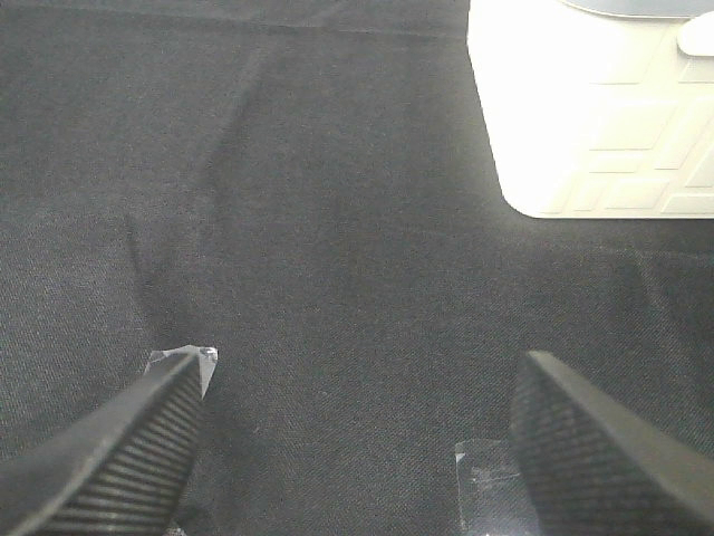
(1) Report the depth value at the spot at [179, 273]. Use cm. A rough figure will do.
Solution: 38
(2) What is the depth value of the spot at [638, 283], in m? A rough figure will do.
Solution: 0.40
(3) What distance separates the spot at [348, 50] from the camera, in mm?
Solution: 553
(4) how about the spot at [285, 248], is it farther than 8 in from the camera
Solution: Yes
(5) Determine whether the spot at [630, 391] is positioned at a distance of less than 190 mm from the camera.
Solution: No
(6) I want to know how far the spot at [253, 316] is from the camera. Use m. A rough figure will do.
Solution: 0.37
